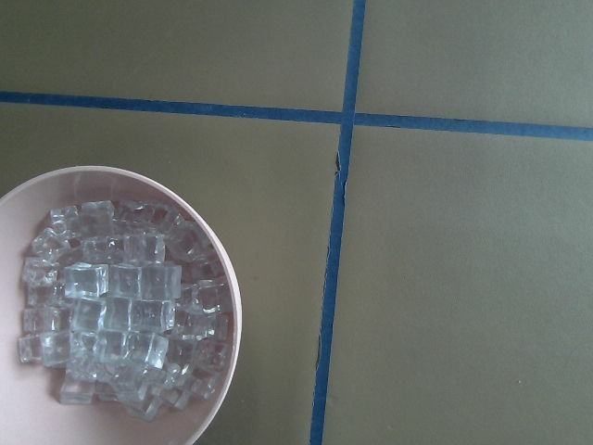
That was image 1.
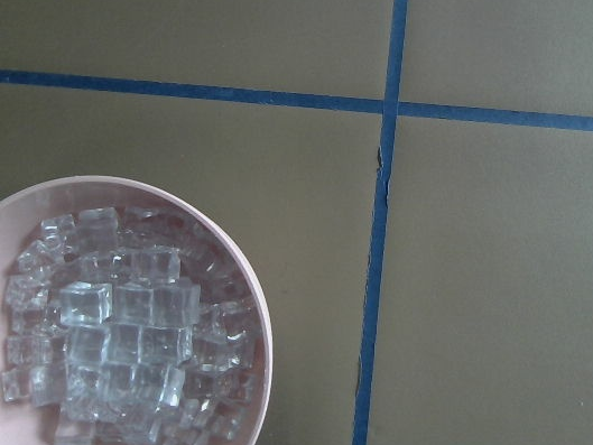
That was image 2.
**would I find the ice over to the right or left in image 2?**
Left

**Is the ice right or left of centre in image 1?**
Left

